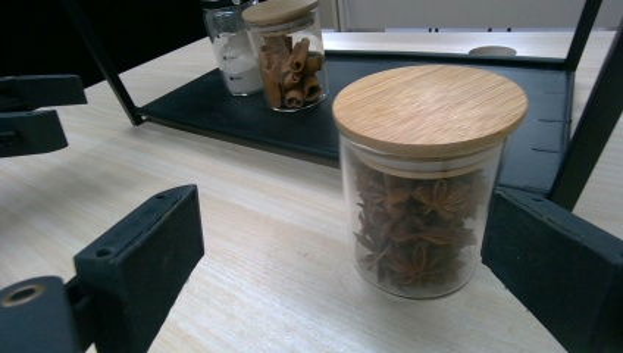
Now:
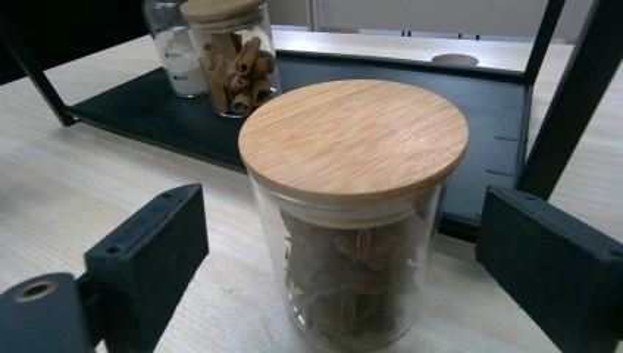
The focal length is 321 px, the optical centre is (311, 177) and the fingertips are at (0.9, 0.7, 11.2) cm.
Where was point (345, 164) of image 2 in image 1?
[429, 125]
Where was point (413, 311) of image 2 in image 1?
[472, 264]
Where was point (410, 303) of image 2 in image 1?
[470, 257]
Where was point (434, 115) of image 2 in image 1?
[494, 88]
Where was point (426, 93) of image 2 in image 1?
[484, 73]
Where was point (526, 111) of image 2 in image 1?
[569, 94]
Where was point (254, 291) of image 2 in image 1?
[327, 254]
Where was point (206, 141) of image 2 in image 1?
[265, 133]
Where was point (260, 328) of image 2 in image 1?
[336, 283]
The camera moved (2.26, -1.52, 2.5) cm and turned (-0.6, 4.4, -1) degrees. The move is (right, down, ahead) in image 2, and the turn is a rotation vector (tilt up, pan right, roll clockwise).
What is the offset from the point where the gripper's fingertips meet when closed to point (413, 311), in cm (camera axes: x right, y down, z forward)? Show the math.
Same point in image 1: (472, 264)
Lens distortion: small
Corrected for the turn = (472, 264) rotated by (0.6, -4.4, 1) degrees = (440, 260)
Parallax in y = 260 - 311 = -51 px
Pixels from centre = 260 - 177 = 83 px
Depth = (focal length * move down - pixels from centre * move ahead) / parallax = (321 * (-1.52) - 83 * 2.5) / (-51) = (-487.92 - 207.5) / (-51) = -695.42 / (-51) = 13.6 cm
Right of the camera = (x - centre x) * depth / focal length = (413 - 311) * 13.6 / 321 = 4.3 cm
Down from the camera = (y - centre y) * depth / focal length = (311 - 177) * 13.6 / 321 = 5.7 cm
Offset = (right, down, depth) - fingertips = (4.3, 5.7, 13.6) - (0.9, 0.7, 11.2) = (3.4, 5.0, 2.4) cm
Would the fingertips close on that exact spot? no
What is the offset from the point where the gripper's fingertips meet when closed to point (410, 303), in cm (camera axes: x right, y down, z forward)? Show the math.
Same point in image 1: (470, 257)
Lens distortion: small
Corrected for the turn = (470, 257) rotated by (0.6, -4.4, 1) degrees = (439, 253)
Parallax in y = 253 - 303 = -50 px
Pixels from centre = 253 - 177 = 76 px
Depth = (focal length * move down - pixels from centre * move ahead) / parallax = (321 * (-1.52) - 76 * 2.5) / (-50) = (-487.92 - 190) / (-50) = -677.92 / (-50) = 13.6 cm
Right of the camera = (x - centre x) * depth / focal length = (410 - 311) * 13.6 / 321 = 4.2 cm
Down from the camera = (y - centre y) * depth / focal length = (303 - 177) * 13.6 / 321 = 5.3 cm
Offset = (right, down, depth) - fingertips = (4.2, 5.3, 13.6) - (0.9, 0.7, 11.2) = (3.3, 4.6, 2.4) cm
Would the fingertips close on that exact spot? no
